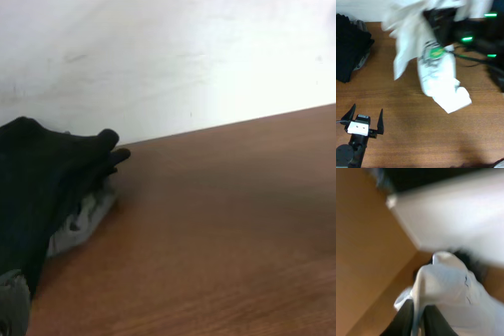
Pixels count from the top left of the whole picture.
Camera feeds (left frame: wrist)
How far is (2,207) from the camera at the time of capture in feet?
1.264

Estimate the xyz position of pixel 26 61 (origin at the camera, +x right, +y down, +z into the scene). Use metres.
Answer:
(-0.232, -0.175, 0.547)

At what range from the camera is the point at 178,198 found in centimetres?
44.6

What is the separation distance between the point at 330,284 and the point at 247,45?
44.8 centimetres

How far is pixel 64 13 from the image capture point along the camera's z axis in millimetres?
523

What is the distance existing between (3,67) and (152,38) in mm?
250

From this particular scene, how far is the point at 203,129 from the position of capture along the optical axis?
0.640m

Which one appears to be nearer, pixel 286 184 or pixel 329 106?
pixel 286 184

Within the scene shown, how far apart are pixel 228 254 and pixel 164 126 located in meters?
0.349

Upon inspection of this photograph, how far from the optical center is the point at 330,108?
638 mm

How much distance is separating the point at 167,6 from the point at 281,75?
0.830 feet

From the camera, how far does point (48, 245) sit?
1.242 ft

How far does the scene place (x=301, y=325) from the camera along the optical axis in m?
0.256

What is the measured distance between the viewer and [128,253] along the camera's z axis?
366 millimetres

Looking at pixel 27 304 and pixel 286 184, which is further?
pixel 286 184

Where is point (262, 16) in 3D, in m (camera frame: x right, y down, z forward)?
(0.169, -0.270, 0.567)

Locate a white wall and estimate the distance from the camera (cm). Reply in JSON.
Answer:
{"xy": [167, 51], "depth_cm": 57.0}

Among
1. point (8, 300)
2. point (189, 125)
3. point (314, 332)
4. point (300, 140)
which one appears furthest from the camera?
point (189, 125)
